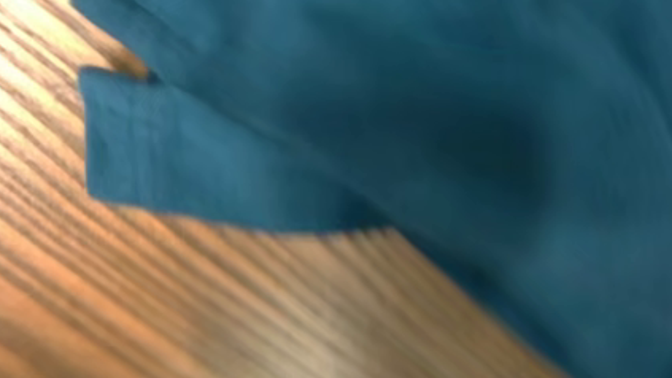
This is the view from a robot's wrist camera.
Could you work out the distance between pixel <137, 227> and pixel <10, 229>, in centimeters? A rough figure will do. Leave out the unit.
4
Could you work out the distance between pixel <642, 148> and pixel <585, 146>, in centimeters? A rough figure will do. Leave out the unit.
2
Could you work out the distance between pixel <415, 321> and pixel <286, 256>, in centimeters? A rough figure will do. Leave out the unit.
6
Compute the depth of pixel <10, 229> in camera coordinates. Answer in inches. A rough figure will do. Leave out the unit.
6
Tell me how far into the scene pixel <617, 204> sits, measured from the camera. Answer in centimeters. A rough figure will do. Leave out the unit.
18
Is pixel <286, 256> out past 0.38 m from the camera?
No.
